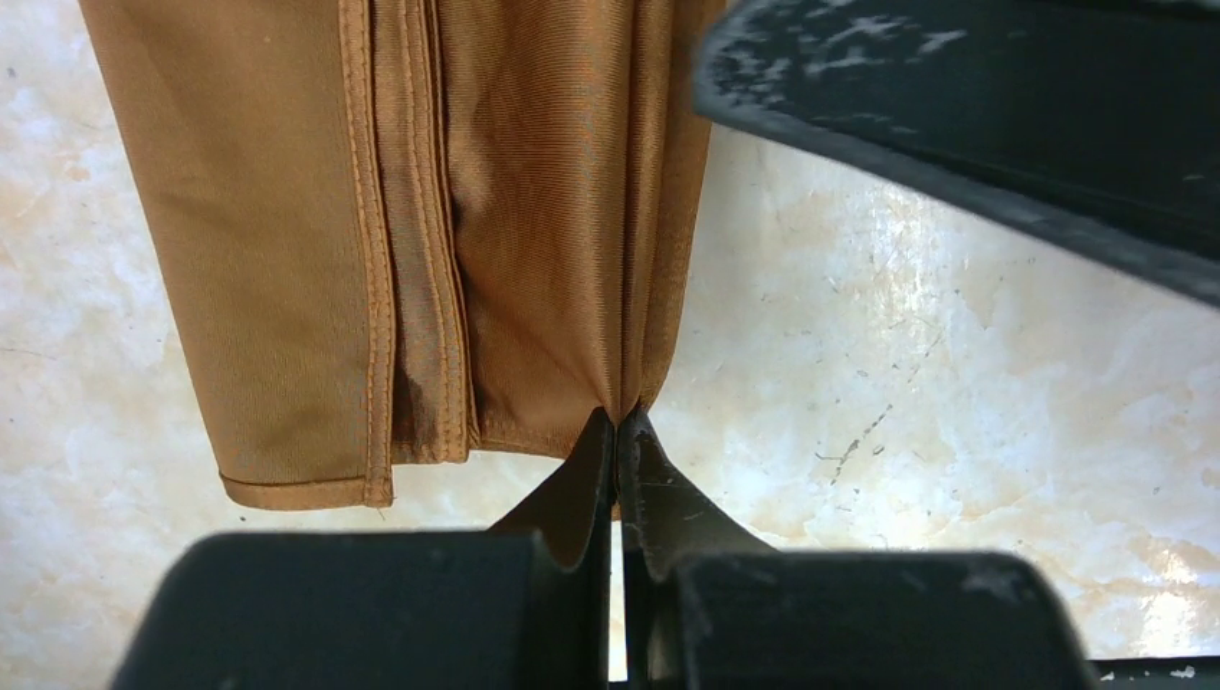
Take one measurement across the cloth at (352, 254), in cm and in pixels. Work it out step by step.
Physical size ≈ 14.4 cm
Endpoints: (158, 254), (688, 254)
Apparent size = 688 - 158 = 530 px
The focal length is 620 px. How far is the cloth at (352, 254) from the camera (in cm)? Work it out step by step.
Distance = focal length * physical size / apparent size = 620 * 14.4 / 530 = 16.8 cm
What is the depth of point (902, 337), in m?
0.18
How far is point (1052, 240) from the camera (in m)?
0.07
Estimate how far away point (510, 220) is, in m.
0.16
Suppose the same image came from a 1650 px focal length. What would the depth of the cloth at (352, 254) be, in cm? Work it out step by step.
Distance = focal length * physical size / apparent size = 1650 * 14.4 / 530 = 44.8 cm
